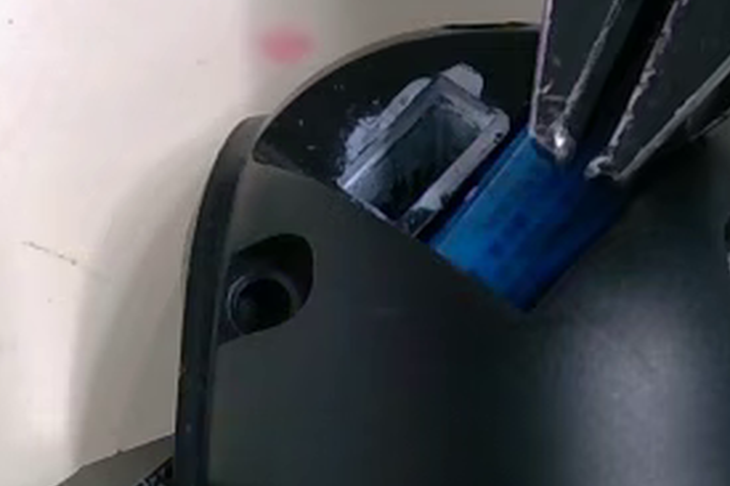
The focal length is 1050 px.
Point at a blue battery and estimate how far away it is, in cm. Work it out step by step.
Location: (511, 219)
Edge pixels: (479, 280), (576, 163)
Size in pixels = sqrt((576 - 479)^2 + (280 - 163)^2) = 152 px
Real size ≈ 1.2 cm
Distance from the camera = focal length * real size / size in pixels = 1050 * 1.2 / 152 = 8.3 cm
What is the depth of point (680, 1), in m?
0.080
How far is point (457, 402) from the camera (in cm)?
8.1
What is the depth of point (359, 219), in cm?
8.6
